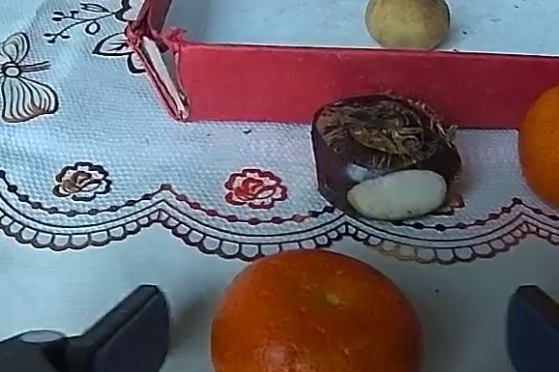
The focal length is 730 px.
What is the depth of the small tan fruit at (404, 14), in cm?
27.5
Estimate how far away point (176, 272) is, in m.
0.183
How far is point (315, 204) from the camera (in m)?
0.209
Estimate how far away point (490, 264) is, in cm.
19.3
